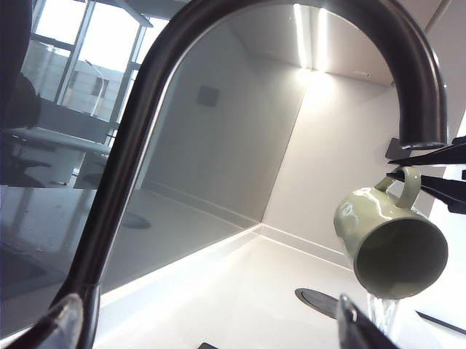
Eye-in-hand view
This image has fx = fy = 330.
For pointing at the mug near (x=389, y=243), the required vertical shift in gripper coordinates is down.
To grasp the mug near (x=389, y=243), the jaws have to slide right.
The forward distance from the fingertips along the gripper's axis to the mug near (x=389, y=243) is 226 millimetres.
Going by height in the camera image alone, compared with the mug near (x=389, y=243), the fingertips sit lower.
